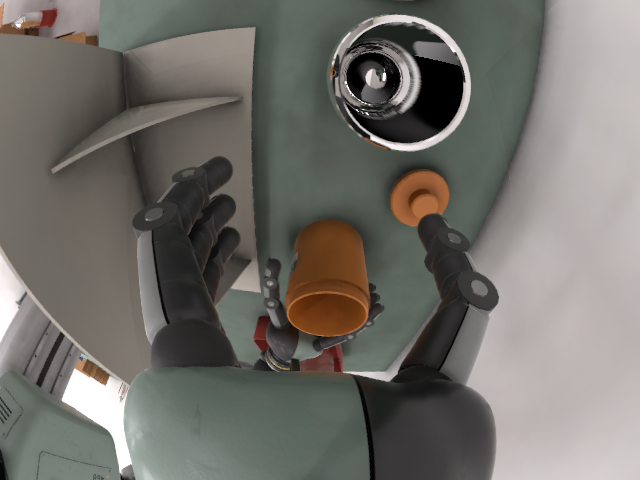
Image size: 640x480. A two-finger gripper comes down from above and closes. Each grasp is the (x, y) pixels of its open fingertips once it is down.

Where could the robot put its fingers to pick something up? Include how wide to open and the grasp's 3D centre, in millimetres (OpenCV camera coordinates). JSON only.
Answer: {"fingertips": [[364, 116], [371, 38]], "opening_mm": 90, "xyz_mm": [51, -172, 216]}

